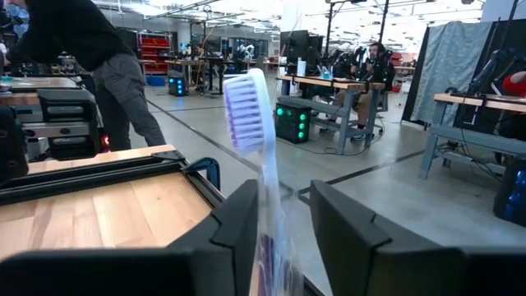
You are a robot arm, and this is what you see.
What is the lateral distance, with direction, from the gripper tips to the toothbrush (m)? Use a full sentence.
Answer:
The off-center distance of the toothbrush from the gripper centerline is 0.016m left.
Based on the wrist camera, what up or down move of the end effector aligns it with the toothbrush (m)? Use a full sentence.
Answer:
In the end effector frame, the vertical misalignment between the approach axis and the toothbrush is 0.036m up.
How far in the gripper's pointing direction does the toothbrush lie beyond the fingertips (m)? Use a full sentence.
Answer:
In the pointing direction, the distance still to close between the jaws and the toothbrush is 0.009m.
